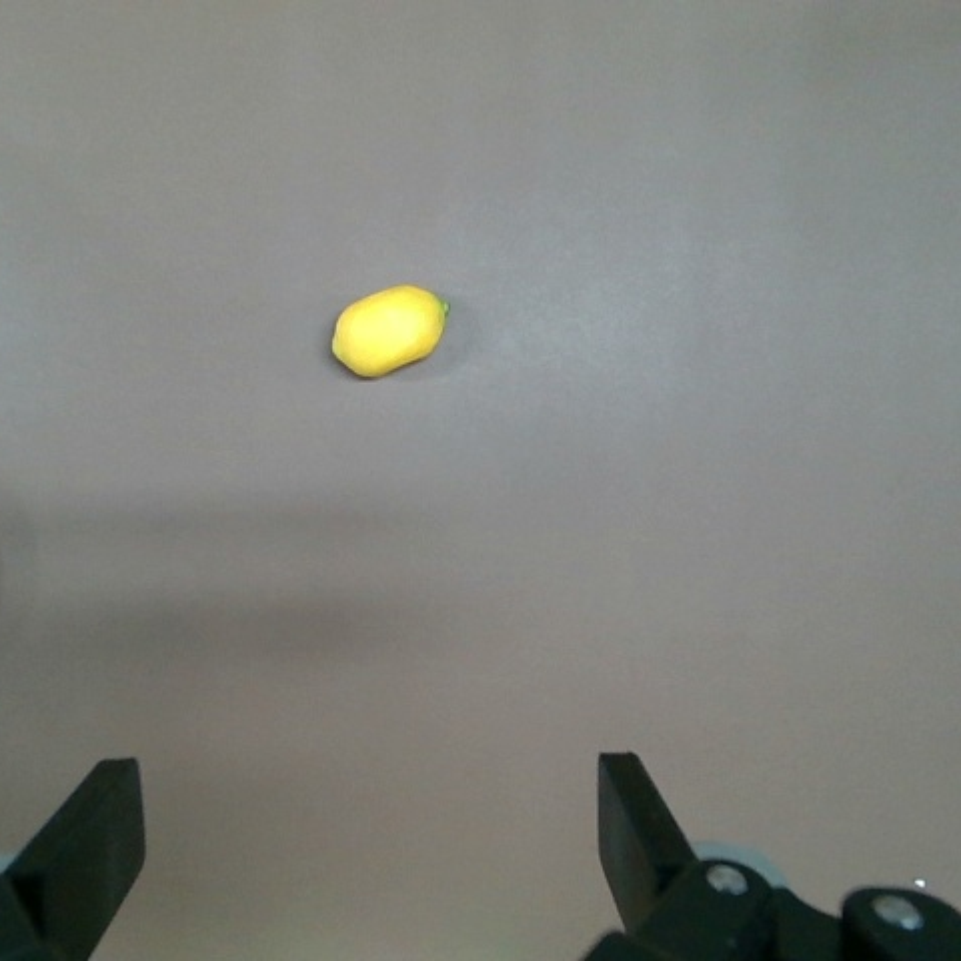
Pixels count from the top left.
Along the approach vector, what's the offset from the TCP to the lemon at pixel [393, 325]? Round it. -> It's 42 centimeters.
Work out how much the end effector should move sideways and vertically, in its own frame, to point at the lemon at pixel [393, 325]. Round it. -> Move 1 centimeter left and 13 centimeters up.
